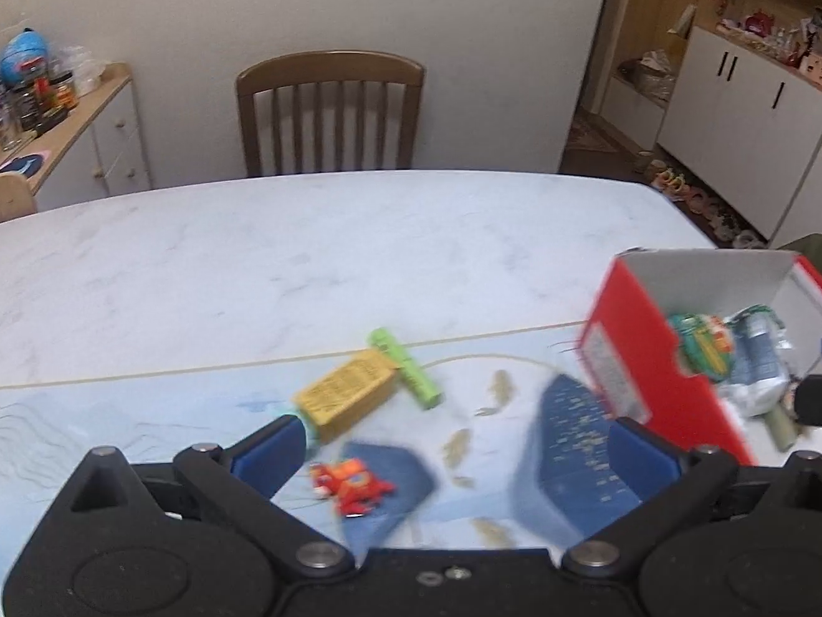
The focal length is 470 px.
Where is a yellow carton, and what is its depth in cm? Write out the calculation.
Position in the image: (363, 383)
Edges: (335, 369), (366, 414)
Span in the image = √((366 − 335)² + (414 − 369)²) = 55 px
True span ≈ 4.0 cm
Distance = focal length × true span ÷ span in the image = 470 × 4.0 ÷ 55 = 34.2 cm
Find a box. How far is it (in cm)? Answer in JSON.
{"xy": [626, 340], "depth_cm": 34.7}
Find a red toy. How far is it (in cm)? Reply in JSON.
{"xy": [346, 481], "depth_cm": 28.8}
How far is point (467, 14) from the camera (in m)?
1.05
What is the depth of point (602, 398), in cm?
38.6
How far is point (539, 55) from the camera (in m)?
1.20
